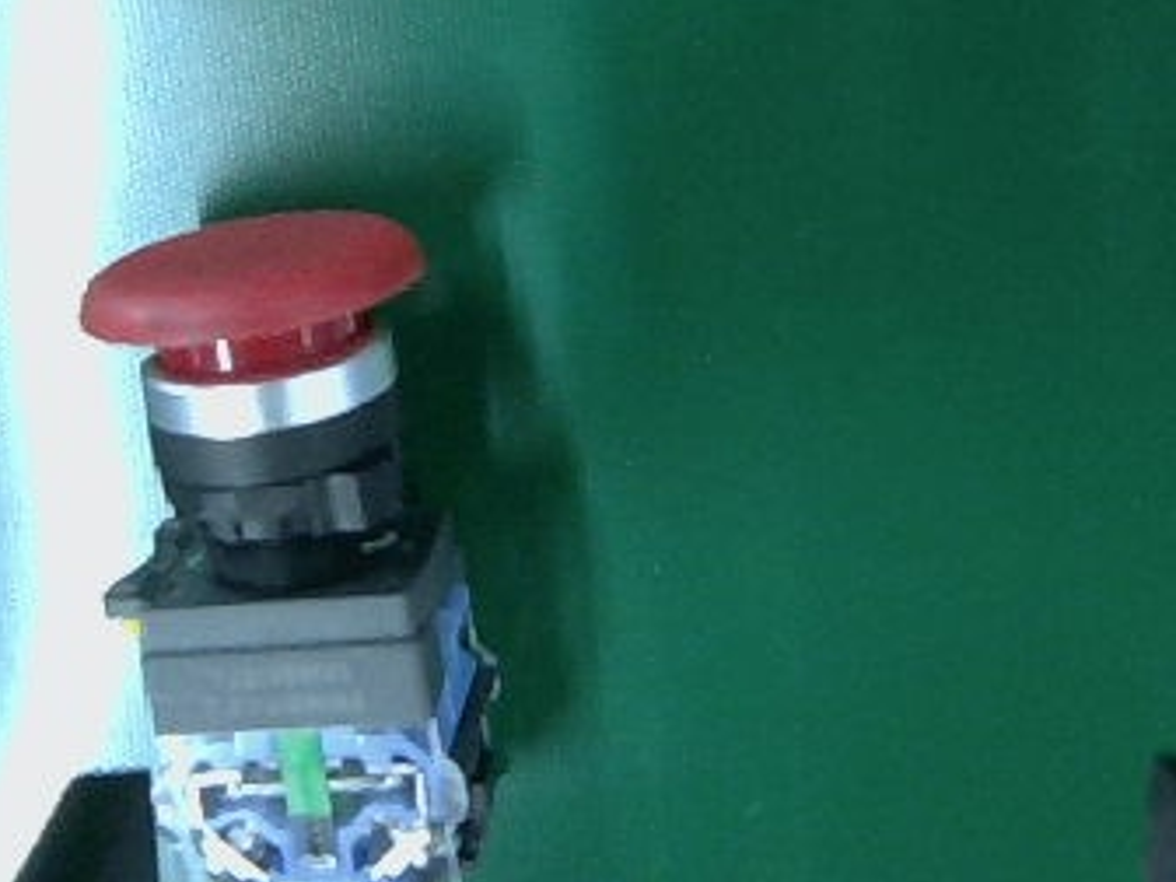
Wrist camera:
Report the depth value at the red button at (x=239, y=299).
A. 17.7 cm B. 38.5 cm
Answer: A
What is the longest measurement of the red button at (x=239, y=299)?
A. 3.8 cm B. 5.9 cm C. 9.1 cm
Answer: A
